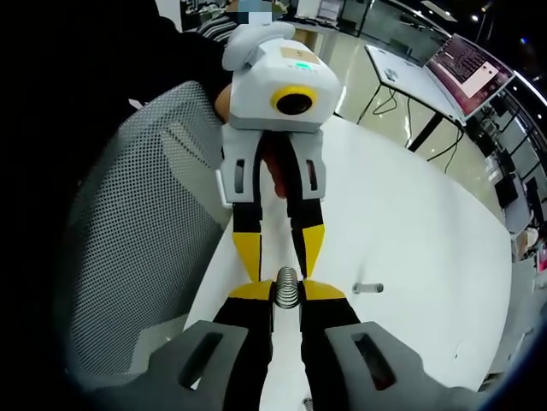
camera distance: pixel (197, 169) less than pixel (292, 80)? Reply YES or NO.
NO.

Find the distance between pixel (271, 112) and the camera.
4 inches.

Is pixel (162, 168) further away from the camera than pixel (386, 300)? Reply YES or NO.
NO.

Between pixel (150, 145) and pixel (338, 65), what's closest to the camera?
Pixel (150, 145).

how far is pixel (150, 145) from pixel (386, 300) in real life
14 inches.

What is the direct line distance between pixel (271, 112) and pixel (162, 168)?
5 inches.

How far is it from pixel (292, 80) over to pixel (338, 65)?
118 inches.

